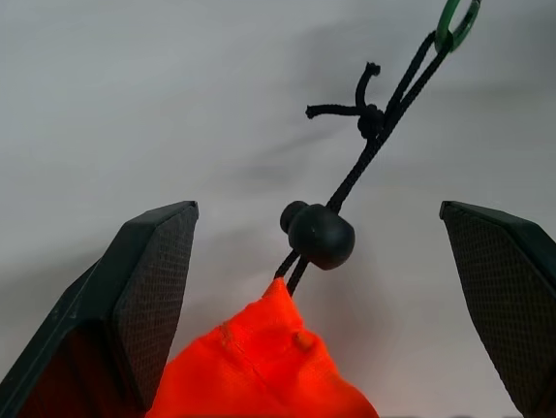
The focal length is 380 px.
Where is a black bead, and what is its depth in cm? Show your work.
Location: (321, 236)
Opposite edges: (285, 210), (349, 255)
Apparent size = sqrt((349 - 285)^2 + (255 - 210)^2) = 78 px
Actual size ≈ 2.2 cm
Distance = focal length * actual size / apparent size = 380 * 2.2 / 78 = 10.7 cm
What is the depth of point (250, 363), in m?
0.097
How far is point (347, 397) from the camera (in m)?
0.094
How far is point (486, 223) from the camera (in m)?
0.082
